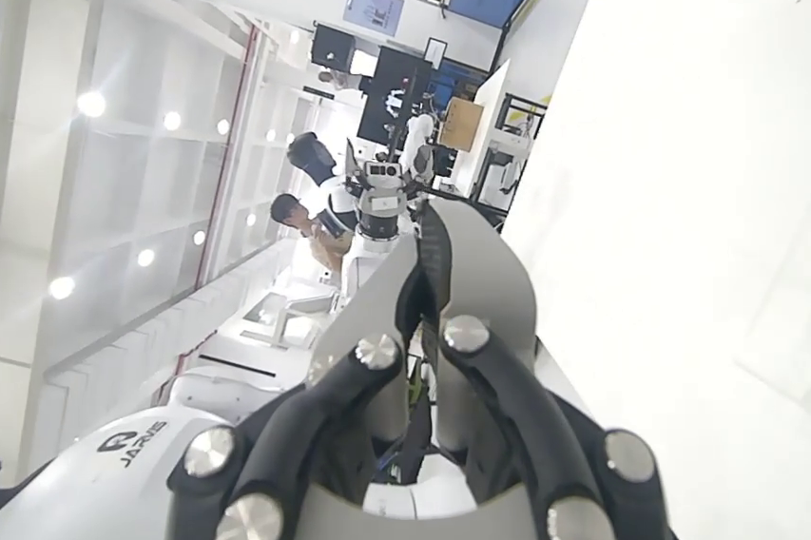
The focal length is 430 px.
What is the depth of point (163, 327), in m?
4.129
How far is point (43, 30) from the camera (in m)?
2.610
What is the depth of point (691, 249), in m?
0.343
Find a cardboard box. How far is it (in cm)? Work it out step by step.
Position in the image: (459, 126)
Endpoints: (453, 148), (468, 100)
Span in pixels = √((468 - 453)² + (148 - 100)²) = 50 px
True span ≈ 23.8 cm
Distance from the camera = focal length × true span / span in pixels = 430 × 23.8 / 50 = 204.7 cm
